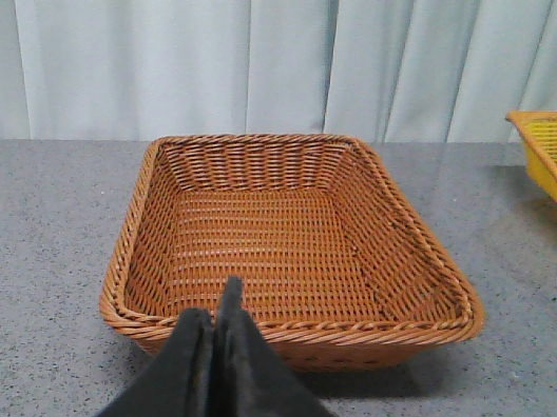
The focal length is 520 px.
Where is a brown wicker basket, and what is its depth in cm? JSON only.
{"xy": [293, 332], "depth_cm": 30.3}
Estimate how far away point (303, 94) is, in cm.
74.0
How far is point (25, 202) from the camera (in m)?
0.589
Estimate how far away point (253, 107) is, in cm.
74.6
